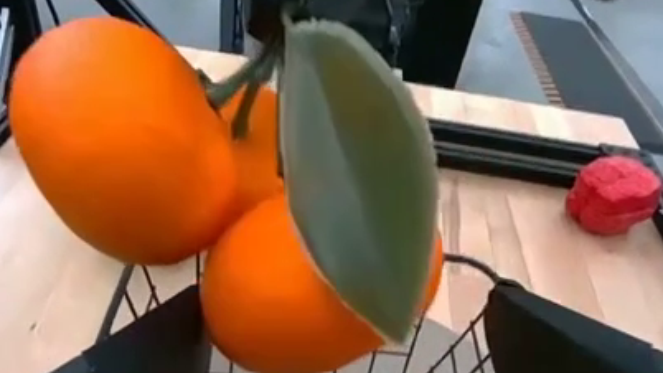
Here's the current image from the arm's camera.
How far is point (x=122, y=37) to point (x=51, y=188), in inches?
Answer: About 1.0 in.
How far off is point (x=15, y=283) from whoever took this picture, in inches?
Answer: It's roughly 16.8 in from the lens.
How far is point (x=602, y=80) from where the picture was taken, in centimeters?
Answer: Around 326.4 cm.
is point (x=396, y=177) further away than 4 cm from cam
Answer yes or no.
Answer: Yes.
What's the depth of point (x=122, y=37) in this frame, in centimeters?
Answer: Point (x=122, y=37) sits about 8.5 cm away.
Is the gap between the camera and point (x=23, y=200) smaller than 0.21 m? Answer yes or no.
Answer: No.
